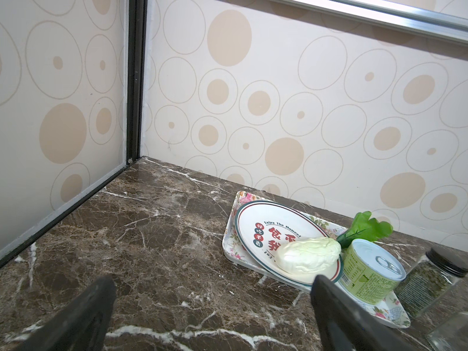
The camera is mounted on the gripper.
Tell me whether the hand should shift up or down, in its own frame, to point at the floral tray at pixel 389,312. down
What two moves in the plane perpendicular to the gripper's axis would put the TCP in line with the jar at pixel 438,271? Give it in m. right 0.33 m and down 0.16 m
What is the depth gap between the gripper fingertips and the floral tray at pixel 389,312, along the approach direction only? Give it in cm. 12 cm
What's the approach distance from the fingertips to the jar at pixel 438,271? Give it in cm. 13 cm
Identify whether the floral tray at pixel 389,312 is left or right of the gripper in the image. right
